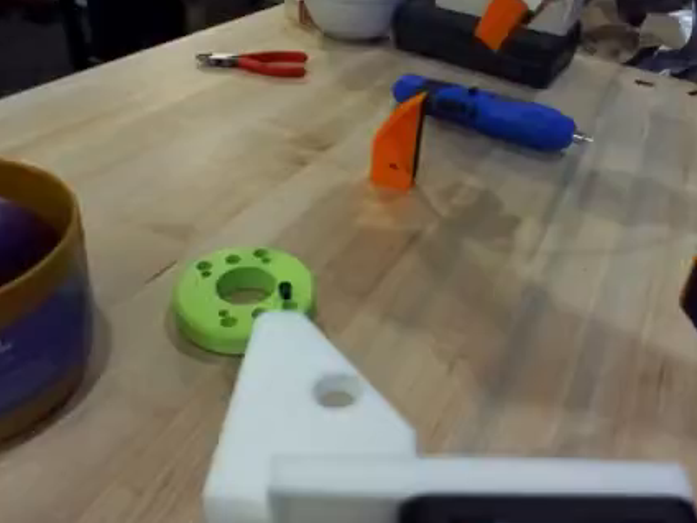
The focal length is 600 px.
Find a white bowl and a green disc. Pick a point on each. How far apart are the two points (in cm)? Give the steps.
White bowl: at (352, 18), depth ≈ 82.1 cm
Green disc: at (242, 282), depth ≈ 40.4 cm
Difference across the image ≈ 33.7 cm
Depth difference = 82.1 − 40.4 = 41.7 cm
Total distance = √(difference across the image² + depth difference²) = √(33.7² + 41.7²) = 53.6 cm
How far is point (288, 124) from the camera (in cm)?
62.5
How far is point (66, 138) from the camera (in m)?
0.550
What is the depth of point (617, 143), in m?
0.675
